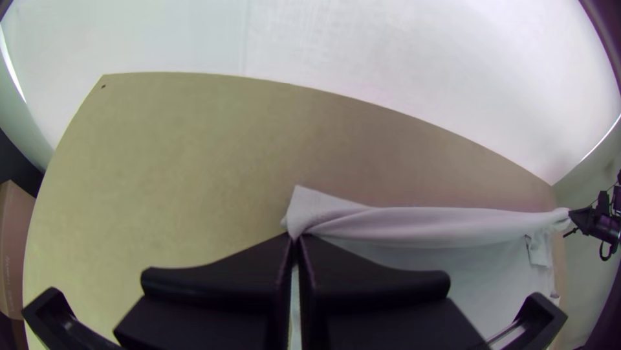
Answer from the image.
A string stretched from the surface at (x=402, y=91) to the surface at (x=446, y=56) would measure 3 inches.
A string stretched from the surface at (x=233, y=197) to the surface at (x=335, y=254) would measure 5 inches.
A string stretched from the surface at (x=393, y=103) to the surface at (x=334, y=45) would measure 5 inches.
Relative to the camera, the surface at (x=393, y=103) is deeper than the surface at (x=446, y=56) by 3 inches.
Measured from the camera, the surface at (x=402, y=91) sits behind the surface at (x=334, y=45) by 2 inches.
